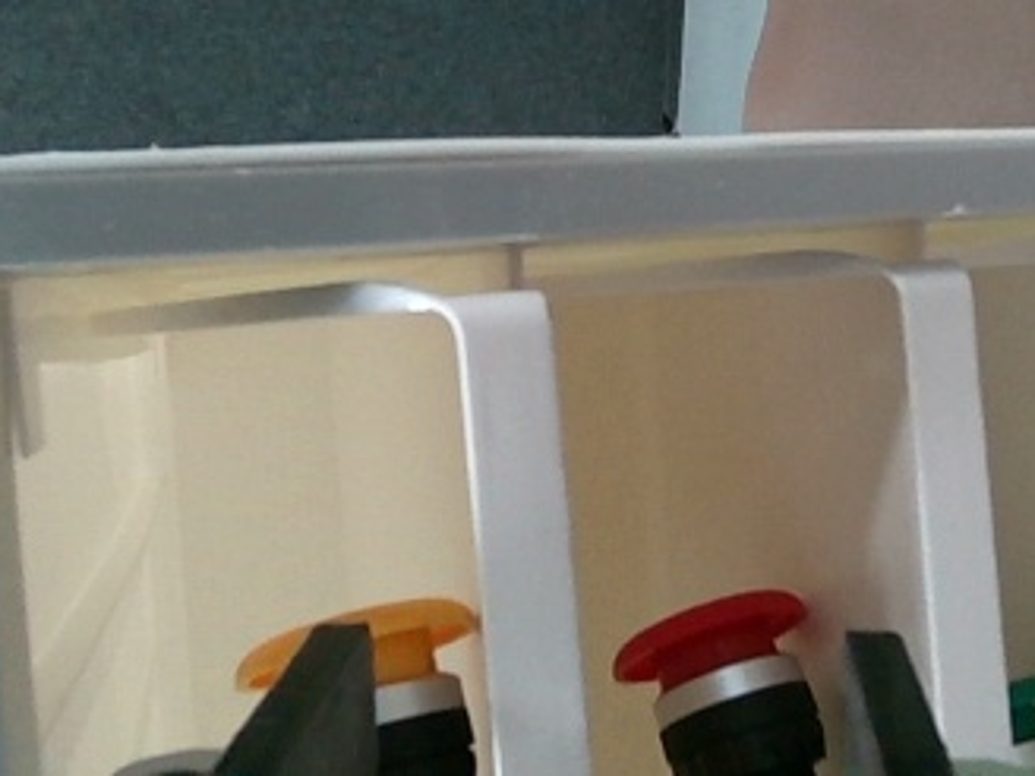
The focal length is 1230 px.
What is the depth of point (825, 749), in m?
0.219
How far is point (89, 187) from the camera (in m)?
0.136
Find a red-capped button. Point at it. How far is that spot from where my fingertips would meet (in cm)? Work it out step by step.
Where the fingertips would meet: at (602, 728), depth ≈ 16.4 cm
Red-capped button: at (714, 648), depth ≈ 22.5 cm
Forward = object depth - fingertip depth = 22.5 - 16.4 = 6.1 cm
Right of the fingertips ≈ 1.7 cm
Down from the fingertips ≈ 0.8 cm
Distance = sqrt(forward^2 + right^2 + down^2) = sqrt(6.1^2 + 1.7^2 + 0.8^2) = 6.4 cm
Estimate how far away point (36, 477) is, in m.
0.151
